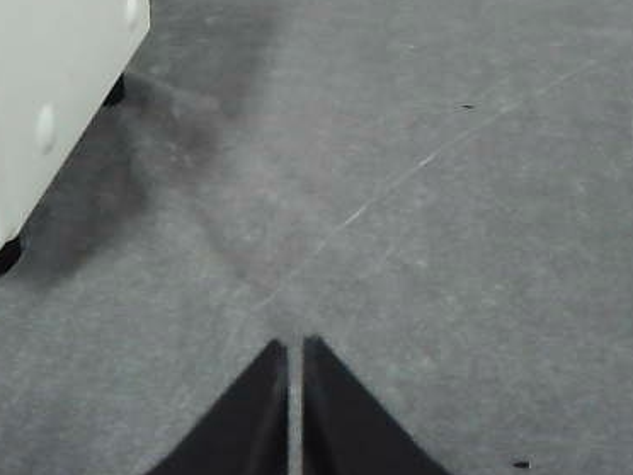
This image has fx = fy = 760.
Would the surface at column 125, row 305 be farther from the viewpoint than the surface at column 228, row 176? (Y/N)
N
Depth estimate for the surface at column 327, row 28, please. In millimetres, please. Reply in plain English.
About 512 mm.
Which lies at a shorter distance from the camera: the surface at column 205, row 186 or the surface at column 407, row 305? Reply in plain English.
The nearer one is the surface at column 407, row 305.
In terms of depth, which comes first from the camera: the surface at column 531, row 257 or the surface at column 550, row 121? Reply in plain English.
The surface at column 531, row 257 is nearer the lens.
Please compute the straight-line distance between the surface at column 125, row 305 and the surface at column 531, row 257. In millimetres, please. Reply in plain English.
Estimated: 170 mm.
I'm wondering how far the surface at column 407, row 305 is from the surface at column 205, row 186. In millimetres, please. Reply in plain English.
They're about 113 mm apart.
